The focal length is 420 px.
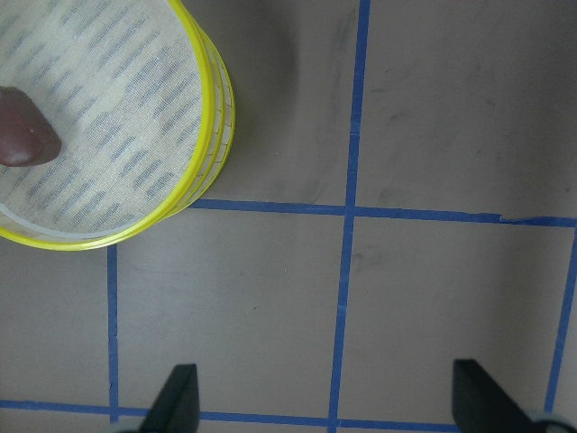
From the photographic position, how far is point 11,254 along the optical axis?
436 mm

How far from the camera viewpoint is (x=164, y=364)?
1.491ft

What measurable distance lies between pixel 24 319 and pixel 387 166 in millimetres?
418

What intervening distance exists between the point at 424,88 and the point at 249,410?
0.388 meters

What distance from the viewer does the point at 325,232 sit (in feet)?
1.406

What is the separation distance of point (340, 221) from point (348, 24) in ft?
0.623

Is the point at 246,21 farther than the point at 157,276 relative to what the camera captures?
No

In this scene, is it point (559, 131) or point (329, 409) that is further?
point (329, 409)

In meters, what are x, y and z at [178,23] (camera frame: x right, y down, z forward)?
(-0.086, -0.141, 0.308)

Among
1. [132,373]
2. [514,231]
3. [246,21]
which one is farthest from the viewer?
[132,373]

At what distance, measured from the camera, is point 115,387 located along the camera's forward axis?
0.460 metres

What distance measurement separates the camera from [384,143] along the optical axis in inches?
16.27

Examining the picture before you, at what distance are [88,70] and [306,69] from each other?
0.191 m

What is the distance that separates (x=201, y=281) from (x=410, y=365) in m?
0.243

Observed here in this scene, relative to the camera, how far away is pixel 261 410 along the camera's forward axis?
1.517 feet

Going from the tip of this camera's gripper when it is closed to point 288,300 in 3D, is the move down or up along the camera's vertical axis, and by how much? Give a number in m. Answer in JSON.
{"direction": "down", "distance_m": 0.032}

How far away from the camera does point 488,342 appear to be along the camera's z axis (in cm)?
44.7

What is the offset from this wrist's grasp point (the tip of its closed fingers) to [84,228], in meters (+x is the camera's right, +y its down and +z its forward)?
(-0.179, -0.048, 0.175)

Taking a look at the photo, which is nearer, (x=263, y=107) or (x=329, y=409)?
(x=263, y=107)

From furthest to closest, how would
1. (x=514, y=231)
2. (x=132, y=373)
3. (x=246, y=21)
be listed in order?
1. (x=132, y=373)
2. (x=514, y=231)
3. (x=246, y=21)

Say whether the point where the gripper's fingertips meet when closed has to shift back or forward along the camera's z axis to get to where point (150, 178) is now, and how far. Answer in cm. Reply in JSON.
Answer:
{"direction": "forward", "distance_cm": 17.3}

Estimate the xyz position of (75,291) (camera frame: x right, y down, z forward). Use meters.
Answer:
(-0.232, 0.083, 0.442)

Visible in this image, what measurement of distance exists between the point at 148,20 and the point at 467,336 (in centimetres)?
42.6

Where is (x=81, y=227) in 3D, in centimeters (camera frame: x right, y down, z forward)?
(-17.1, 1.1, 33.5)

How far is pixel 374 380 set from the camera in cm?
45.5

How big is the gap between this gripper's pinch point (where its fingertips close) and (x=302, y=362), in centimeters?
30.9

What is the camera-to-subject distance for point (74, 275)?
439 millimetres
